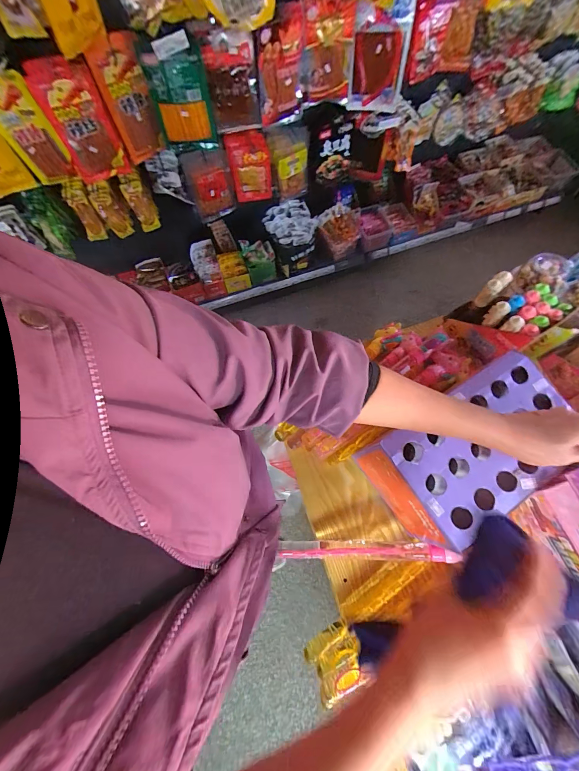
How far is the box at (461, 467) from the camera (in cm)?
49.8
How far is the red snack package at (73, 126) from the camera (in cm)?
103.9
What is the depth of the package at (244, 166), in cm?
133.4
